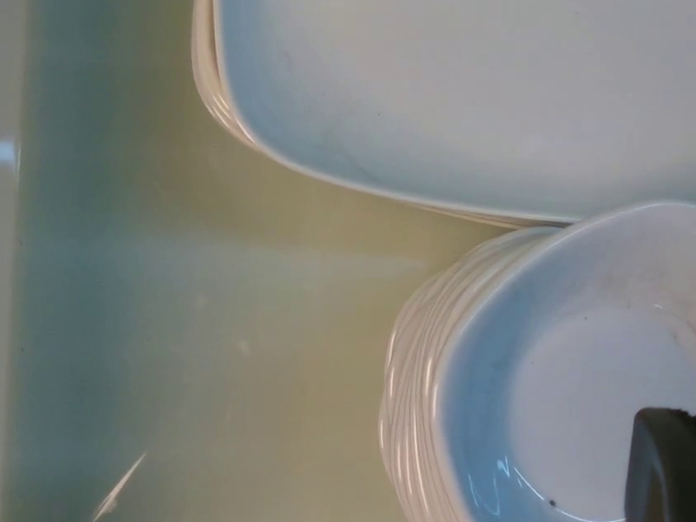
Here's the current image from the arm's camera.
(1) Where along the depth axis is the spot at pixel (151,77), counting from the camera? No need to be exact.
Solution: 12 inches
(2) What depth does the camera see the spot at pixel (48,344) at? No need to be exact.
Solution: 12 inches
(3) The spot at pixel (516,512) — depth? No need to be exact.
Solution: 9 inches
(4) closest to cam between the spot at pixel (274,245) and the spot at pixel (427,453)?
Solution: the spot at pixel (427,453)
